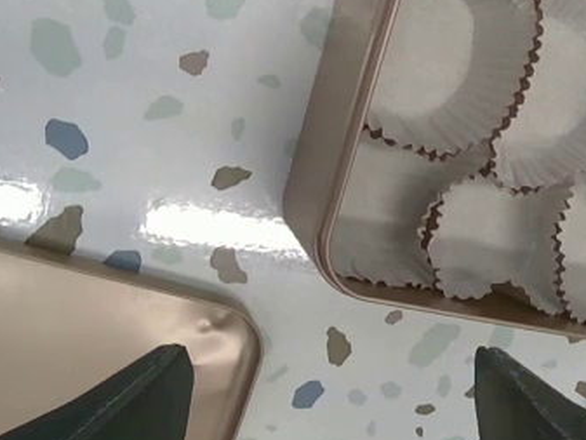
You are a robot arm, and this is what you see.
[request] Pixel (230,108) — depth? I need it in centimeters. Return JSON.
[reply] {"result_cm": 26.0}
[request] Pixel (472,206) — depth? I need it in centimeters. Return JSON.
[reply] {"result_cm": 28.9}
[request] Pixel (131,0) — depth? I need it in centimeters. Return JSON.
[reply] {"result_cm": 24.3}
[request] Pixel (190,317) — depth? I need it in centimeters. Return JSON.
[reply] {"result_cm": 27.7}
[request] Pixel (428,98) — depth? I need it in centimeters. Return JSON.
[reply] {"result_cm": 27.0}
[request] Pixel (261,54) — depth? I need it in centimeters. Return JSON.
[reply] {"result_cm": 25.7}
